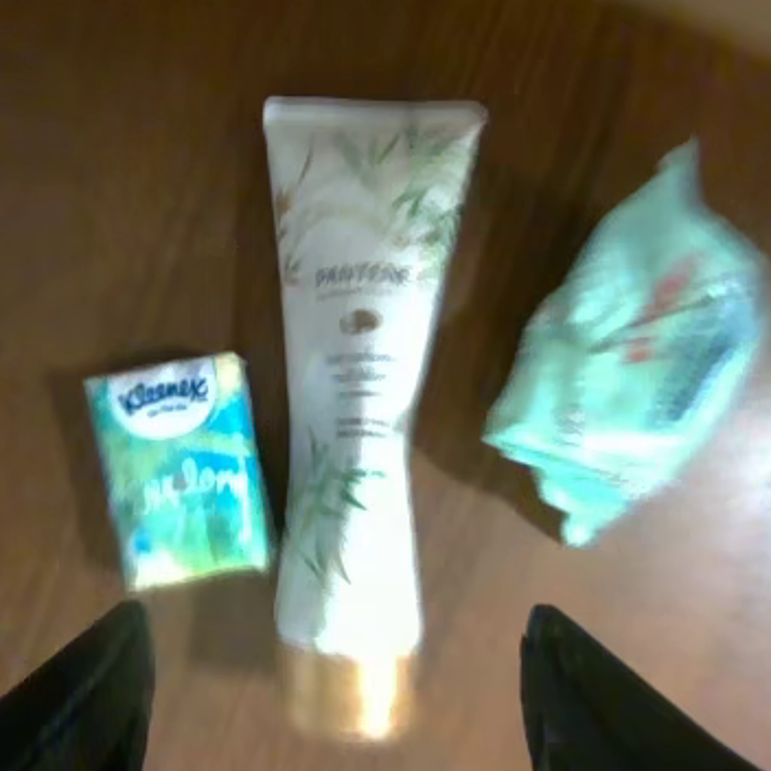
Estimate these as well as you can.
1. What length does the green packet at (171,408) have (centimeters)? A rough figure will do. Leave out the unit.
7
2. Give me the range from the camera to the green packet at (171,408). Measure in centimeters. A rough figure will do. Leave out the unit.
22
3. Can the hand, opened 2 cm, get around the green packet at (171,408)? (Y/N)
N
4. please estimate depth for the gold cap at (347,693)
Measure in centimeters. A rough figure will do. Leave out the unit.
21
